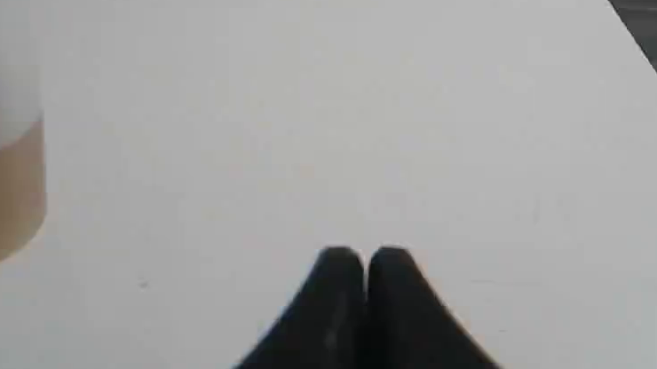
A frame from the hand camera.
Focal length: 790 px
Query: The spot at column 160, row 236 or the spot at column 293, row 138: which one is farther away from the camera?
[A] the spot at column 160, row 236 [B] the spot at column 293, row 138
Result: B
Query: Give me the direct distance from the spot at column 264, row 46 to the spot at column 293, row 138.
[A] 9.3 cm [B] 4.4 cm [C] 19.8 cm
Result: A
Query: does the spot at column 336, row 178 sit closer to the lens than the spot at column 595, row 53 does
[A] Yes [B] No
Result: A
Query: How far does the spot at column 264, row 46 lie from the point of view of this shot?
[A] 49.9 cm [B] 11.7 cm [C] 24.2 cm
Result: A
